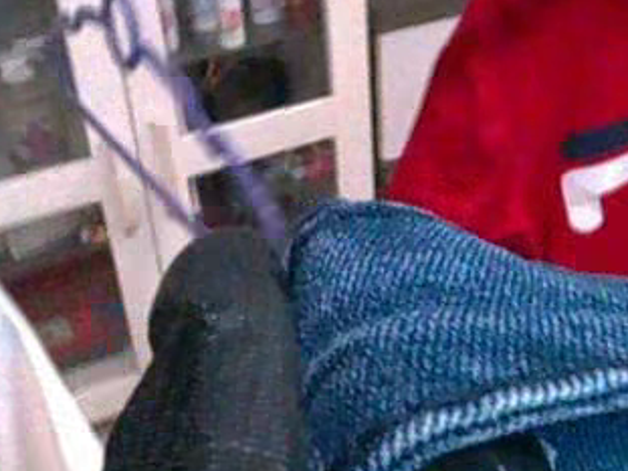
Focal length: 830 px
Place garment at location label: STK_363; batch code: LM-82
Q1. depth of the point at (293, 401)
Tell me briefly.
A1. 6.1 cm.

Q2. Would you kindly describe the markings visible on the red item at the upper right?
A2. It has a dark bar-shaped marking with a white curved marking below it.

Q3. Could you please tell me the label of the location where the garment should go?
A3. STK_363

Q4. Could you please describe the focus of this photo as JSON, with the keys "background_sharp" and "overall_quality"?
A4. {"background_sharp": false, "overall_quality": "soft and somewhat grainy"}

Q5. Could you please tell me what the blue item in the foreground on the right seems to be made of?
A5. It seems to be made of denim fabric.

